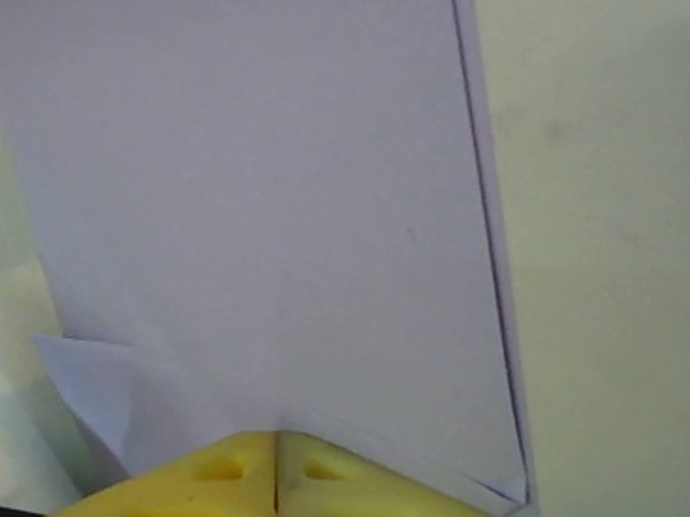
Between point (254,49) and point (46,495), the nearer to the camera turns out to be point (254,49).
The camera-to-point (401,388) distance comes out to 7.5 cm.
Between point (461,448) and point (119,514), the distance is 3.3 cm.
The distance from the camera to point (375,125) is 6.4 cm.
